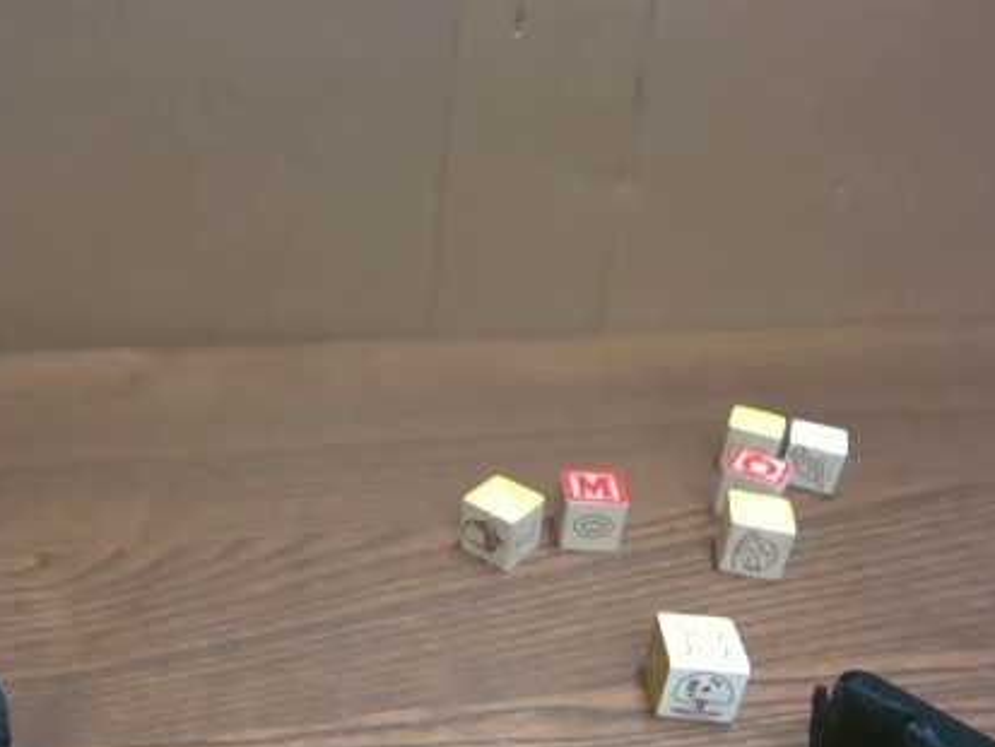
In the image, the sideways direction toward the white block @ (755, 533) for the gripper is right.
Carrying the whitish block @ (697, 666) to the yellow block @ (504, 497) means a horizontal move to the left in the frame.
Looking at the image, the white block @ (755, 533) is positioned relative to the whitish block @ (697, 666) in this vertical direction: up.
